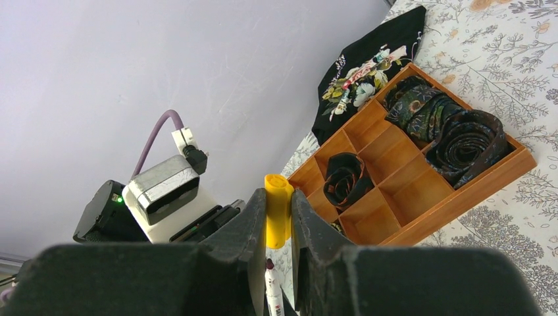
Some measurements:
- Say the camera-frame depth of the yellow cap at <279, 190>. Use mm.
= 139
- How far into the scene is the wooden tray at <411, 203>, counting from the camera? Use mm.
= 444
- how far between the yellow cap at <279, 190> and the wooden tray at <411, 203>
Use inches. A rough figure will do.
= 15
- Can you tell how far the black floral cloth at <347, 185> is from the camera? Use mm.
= 499
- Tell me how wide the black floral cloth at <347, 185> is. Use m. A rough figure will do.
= 0.09
